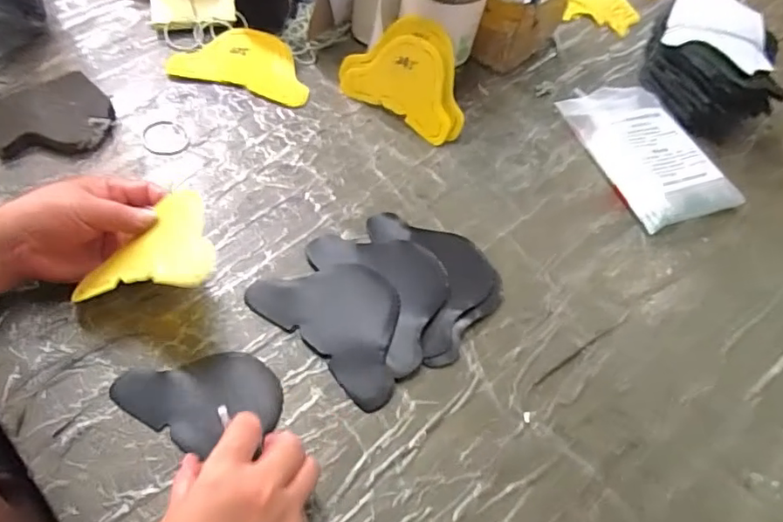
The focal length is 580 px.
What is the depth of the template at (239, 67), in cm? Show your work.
Edges: (168, 57), (309, 94)
Real size ~ 16.3 cm
Size in the image = sqrt((309 - 168)**2 + (94 - 57)**2) = 146 px
Depth = focal length * real size / size in the image = 580 * 16.3 / 146 = 64.8 cm
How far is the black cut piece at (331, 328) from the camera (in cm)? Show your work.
Edges: (254, 282), (387, 403)
Real size ~ 15.0 cm
Size in the image = sqrt((387 - 254)**2 + (403 - 282)**2) = 180 px
Depth = focal length * real size / size in the image = 580 * 15.0 / 180 = 48.3 cm
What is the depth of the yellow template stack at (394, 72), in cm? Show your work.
Edges: (429, 18), (429, 143)
Real size ~ 12.6 cm
Size in the image = 143 - 18 = 125 px
Depth = focal length * real size / size in the image = 580 * 12.6 / 125 = 58.5 cm
